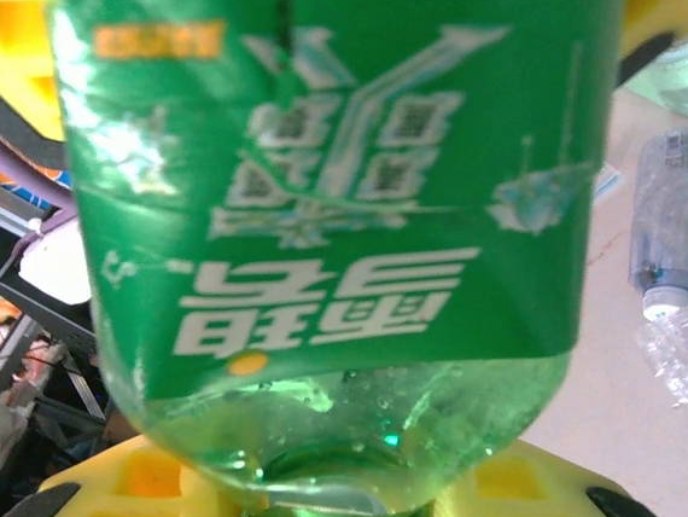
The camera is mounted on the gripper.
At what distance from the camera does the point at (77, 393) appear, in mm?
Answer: Close to 3329 millimeters.
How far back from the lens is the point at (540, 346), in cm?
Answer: Roughly 5.5 centimeters.
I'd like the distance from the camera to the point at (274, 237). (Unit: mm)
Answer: Close to 47 millimeters.
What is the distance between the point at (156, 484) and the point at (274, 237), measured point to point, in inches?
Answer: About 1.7 inches, straight-line.
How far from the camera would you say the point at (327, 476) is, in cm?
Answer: The depth is 5.8 centimeters.
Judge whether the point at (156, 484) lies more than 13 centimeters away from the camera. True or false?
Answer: False.
